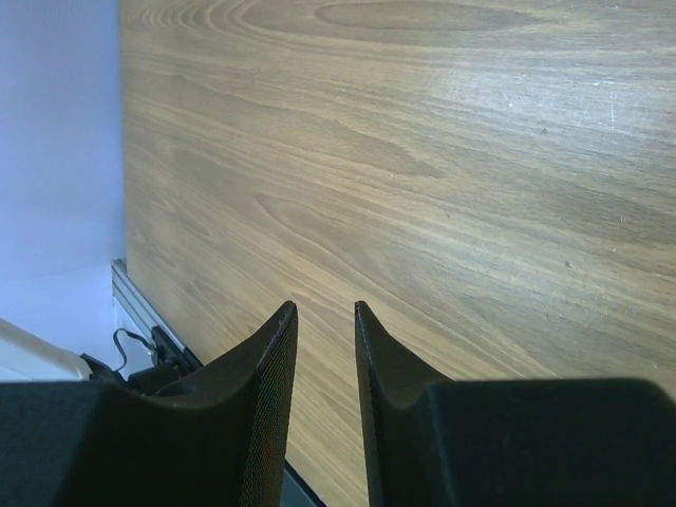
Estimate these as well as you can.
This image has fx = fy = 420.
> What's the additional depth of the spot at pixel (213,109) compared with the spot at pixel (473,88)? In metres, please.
It's 0.190 metres farther away.
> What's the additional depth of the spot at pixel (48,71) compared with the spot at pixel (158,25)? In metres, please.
It's 0.093 metres farther away.
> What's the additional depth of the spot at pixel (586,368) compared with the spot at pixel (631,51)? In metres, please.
It's 0.031 metres farther away.
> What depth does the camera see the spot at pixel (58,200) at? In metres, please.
Around 0.635 metres.
